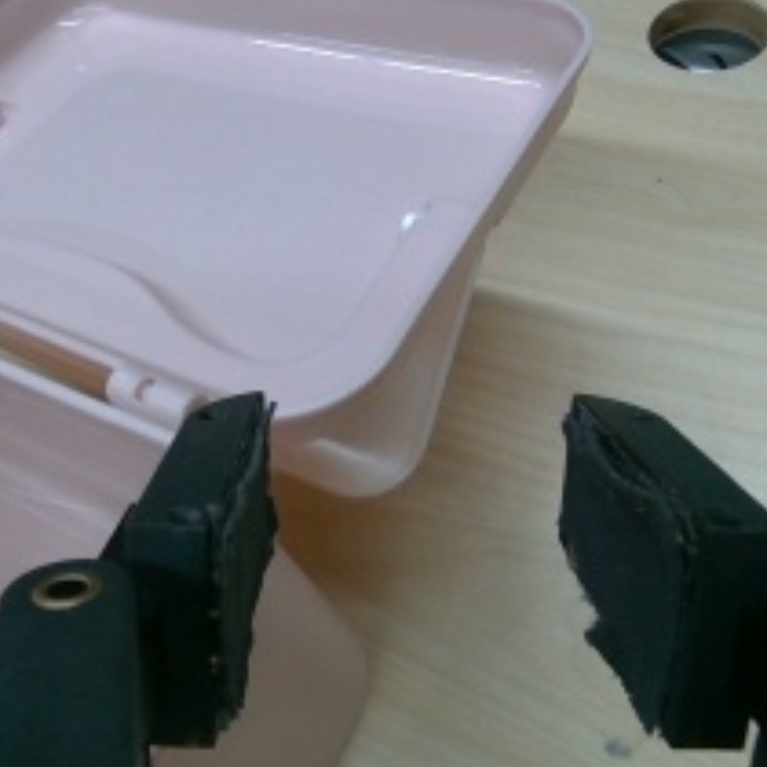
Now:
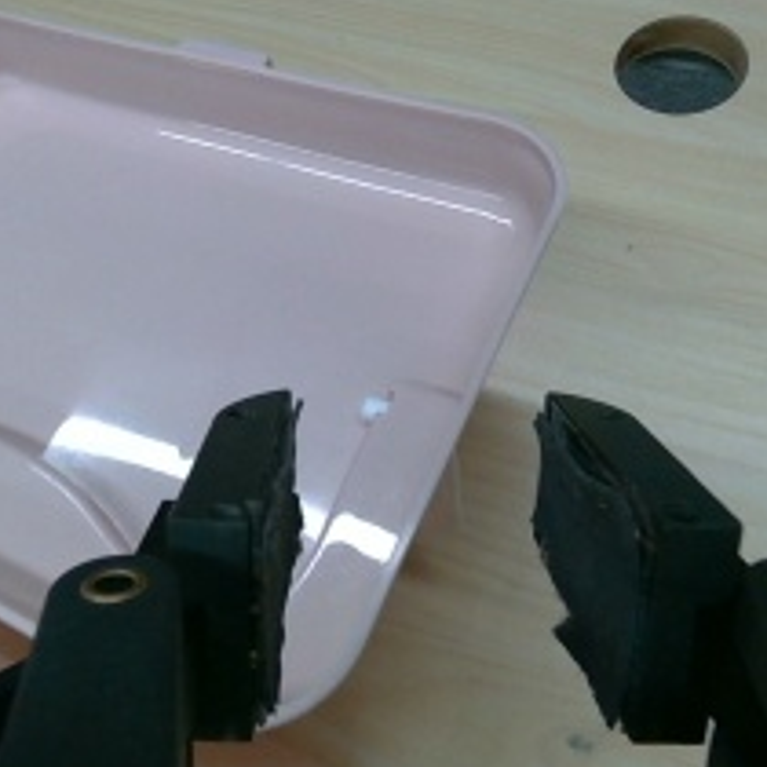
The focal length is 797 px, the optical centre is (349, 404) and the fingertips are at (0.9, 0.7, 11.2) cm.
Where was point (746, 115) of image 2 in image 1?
out of view
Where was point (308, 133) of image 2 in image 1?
[365, 30]
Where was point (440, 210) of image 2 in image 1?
[477, 91]
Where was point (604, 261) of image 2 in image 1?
[634, 191]
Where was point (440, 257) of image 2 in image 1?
[476, 125]
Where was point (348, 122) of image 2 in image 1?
[398, 15]
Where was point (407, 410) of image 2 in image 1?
[437, 215]
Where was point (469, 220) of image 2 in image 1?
[499, 90]
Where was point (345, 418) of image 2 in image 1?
[378, 240]
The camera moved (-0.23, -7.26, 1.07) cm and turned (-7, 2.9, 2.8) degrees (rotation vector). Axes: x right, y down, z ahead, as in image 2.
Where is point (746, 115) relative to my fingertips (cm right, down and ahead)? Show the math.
Same point in image 1: out of view, so can't triangulate
Depth ≈ 29.9 cm
Right of the camera ≈ 15.1 cm
Down from the camera ≈ -11.0 cm
From the fingertips = (right, down, depth) - fingertips = (15.1, -11.0, 29.9) - (0.9, 0.7, 11.2) = (14.2, -11.7, 18.7) cm
Is that point where the fingertips would close? no
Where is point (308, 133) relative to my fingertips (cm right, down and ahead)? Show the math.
Same point in image 1: (365, 30)
Lens distortion: small
With the camera's turn undone = (365, 30) rotated by (7, -2.9, -2.8) degrees = (302, -96)
Parallax in y = -96 - 133 = -229 px
Pixels from centre = -96 - 404 = -500 px
Depth = (focal length × move down - pixels from centre × move ahead) / parallax = (797 × (-7.26) - (-500) × 1.07) / (-229) = (-5786.22 - (-535)) / (-229) = -5251.22 / (-229) = 22.9 cm
Right of the camera = (x - centre x) × depth / focal length = (308 - 349) × 22.9 / 797 = -1.2 cm
Down from the camera = (y - centre y) × depth / focal length = (133 - 404) × 22.9 / 797 = -7.8 cm
From the fingertips = (right, down, depth) - fingertips = (-1.2, -7.8, 22.9) - (0.9, 0.7, 11.2) = (-2.1, -8.5, 11.7) cm
Is that point where the fingertips would close? no
